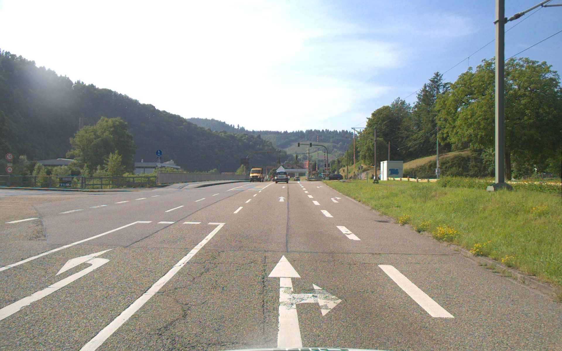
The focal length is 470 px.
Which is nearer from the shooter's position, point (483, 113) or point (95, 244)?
point (95, 244)

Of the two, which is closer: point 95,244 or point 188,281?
point 188,281

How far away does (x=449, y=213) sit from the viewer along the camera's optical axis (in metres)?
13.2

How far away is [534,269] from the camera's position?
7176 millimetres

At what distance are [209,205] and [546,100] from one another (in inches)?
1429

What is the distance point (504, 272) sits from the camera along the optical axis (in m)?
7.44

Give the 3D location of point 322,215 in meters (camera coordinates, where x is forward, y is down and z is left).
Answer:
(16.42, 1.41, -1.27)

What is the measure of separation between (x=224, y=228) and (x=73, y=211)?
6.57m

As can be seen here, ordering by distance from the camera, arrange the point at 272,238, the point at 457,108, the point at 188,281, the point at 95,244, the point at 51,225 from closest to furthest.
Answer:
the point at 188,281 < the point at 95,244 < the point at 272,238 < the point at 51,225 < the point at 457,108

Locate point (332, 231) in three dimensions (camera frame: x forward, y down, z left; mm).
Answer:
(11913, 1405, -1168)

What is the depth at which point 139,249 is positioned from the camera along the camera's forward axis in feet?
28.2

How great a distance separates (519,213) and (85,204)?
49.9ft

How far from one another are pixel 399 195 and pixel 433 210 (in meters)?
6.53

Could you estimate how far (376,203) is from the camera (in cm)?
2019

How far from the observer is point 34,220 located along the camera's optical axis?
12.6 metres

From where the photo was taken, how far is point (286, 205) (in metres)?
20.4

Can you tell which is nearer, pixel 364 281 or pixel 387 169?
pixel 364 281

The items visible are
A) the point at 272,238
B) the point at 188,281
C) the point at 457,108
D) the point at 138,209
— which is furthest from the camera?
the point at 457,108

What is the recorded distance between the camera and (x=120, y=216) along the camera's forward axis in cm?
1425

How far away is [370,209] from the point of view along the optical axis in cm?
1926

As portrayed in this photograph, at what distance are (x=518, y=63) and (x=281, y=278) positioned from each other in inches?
1982

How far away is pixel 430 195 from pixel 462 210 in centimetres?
627

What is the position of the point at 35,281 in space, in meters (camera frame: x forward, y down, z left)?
(5.90, 1.29, 3.12)
